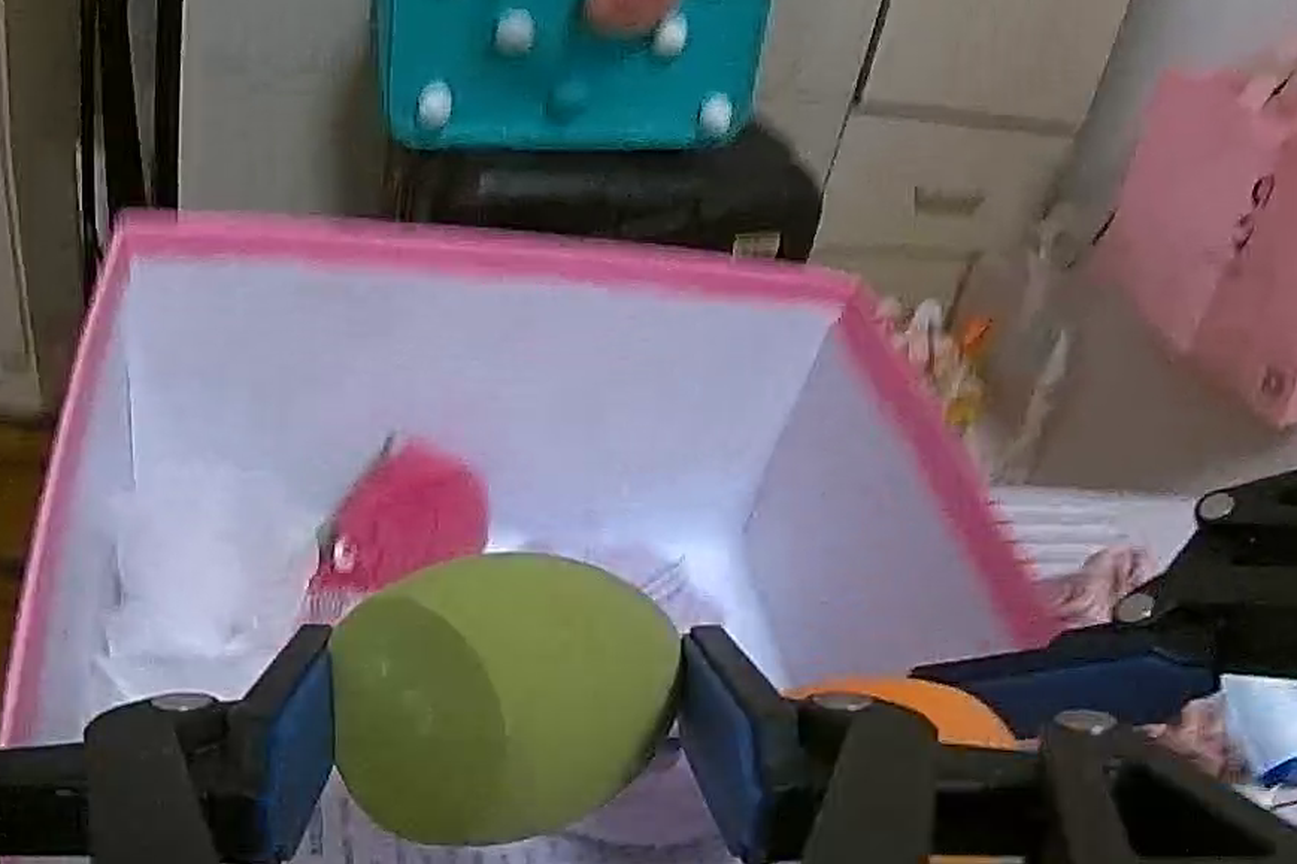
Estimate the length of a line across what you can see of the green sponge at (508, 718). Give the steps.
Physical span ~ 3.6 cm
Opposite edges: (503, 552), (512, 842)
Span in the image = sqrt((512 - 503)**2 + (842 - 552)**2) = 290 px
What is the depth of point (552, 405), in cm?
31.9
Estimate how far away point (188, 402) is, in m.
0.304
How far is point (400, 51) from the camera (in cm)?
78.3
